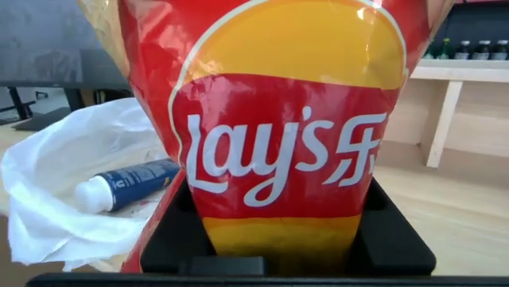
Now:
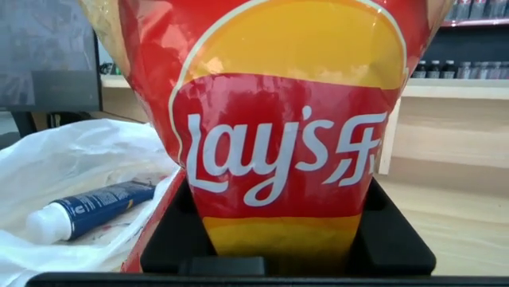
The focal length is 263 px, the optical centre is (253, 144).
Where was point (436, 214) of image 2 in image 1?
[495, 216]
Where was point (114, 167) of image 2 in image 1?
[152, 144]
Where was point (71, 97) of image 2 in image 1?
[115, 75]
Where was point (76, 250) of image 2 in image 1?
[117, 222]
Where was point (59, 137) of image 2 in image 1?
[102, 113]
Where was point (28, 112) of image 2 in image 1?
[77, 89]
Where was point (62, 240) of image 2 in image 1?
[105, 211]
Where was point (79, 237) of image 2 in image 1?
[120, 209]
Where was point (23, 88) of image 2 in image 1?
[73, 66]
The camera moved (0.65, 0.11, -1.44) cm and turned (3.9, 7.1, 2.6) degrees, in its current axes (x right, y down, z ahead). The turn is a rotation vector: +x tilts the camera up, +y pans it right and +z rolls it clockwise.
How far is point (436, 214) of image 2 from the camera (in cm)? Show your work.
Match in image 1: (495, 216)
Lens distortion: small
Corrected for the turn = (495, 216) rotated by (-3.9, -7.1, -2.6) degrees = (447, 218)
Parallax in x = 447 − 436 = 11 px
Pixels from centre = 447 − 253 = 194 px
Depth = (focal length × move right − pixels from centre × move ahead) ÷ parallax = (263 × 0.65 − 194 × (-1.44)) ÷ 11 = (170.95 − (-279.36)) ÷ 11 = 450.31 ÷ 11 = 40.9 cm
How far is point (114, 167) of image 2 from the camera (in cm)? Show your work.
Match in image 1: (152, 144)
Lens distortion: small
Corrected for the turn = (152, 144) rotated by (-3.9, -7.1, -2.6) degrees = (113, 168)
Parallax in x = 113 − 114 = -1 px, too small to triangulate
Depth by eye ≈ 53.1 cm
